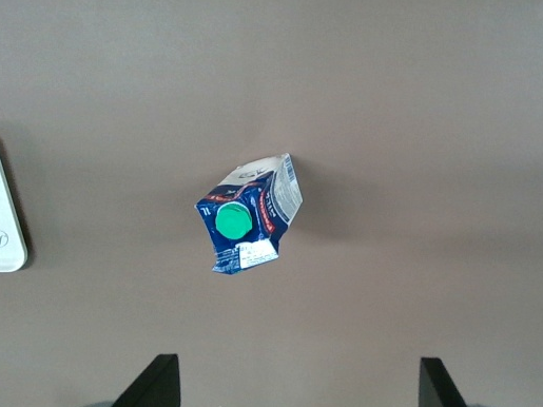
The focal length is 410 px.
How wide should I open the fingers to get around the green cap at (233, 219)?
Around 0.034 metres, I'd say.
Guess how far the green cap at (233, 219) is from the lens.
The depth is 0.376 metres.
